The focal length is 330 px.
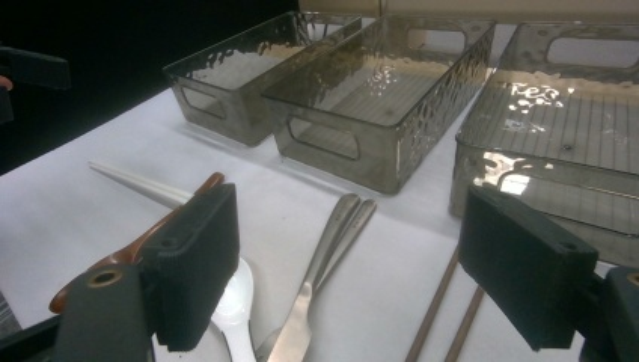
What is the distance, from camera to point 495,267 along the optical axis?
82 millimetres

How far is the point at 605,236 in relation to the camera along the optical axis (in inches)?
8.19

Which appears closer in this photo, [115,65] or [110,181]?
[110,181]

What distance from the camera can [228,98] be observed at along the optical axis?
1.186ft

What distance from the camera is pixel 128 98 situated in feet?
2.071

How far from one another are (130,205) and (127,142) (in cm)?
14.6

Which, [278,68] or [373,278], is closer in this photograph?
[373,278]

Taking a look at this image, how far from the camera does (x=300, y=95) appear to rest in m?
0.378

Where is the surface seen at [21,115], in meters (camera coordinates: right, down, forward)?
(-0.459, -0.102, 0.502)

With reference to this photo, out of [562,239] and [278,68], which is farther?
[278,68]

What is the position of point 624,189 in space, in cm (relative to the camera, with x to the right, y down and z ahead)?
(17.4, 0.4, 18.6)

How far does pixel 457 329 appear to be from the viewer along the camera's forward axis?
0.681 feet

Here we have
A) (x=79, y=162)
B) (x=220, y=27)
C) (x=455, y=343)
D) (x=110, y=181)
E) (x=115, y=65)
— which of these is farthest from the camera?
(x=220, y=27)

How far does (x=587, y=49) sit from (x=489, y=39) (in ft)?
0.329

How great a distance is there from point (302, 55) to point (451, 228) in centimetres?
27.5

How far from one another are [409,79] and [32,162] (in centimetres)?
53.8

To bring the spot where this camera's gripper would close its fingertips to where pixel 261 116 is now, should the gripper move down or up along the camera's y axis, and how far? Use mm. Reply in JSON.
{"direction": "up", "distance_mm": 83}

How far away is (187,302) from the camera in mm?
68

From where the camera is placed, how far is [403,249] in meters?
0.258

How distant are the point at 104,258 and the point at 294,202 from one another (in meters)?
0.173

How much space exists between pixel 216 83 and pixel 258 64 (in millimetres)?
90

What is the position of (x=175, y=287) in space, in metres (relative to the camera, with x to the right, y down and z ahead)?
(-0.029, 0.022, 0.066)

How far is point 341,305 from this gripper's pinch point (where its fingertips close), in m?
0.144

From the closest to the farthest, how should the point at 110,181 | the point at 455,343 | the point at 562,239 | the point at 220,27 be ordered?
the point at 562,239 < the point at 455,343 < the point at 110,181 < the point at 220,27

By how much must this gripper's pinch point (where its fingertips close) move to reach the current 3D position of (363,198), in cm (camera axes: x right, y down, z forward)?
(3.3, 0.9, 19.4)

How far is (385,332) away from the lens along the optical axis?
21.3 cm

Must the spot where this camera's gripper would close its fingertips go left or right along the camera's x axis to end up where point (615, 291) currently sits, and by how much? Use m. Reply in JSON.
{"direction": "right", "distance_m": 0.042}
